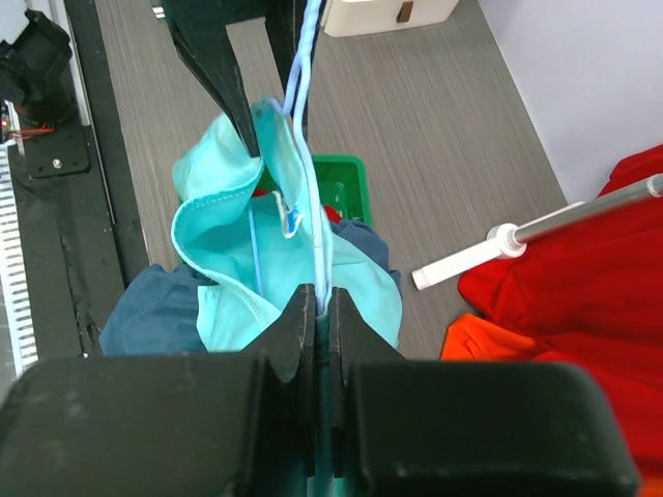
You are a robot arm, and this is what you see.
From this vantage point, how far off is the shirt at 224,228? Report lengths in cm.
29.2
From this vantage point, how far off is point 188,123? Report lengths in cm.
58.7
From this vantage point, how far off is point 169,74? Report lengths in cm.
60.0
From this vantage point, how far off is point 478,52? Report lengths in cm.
77.4
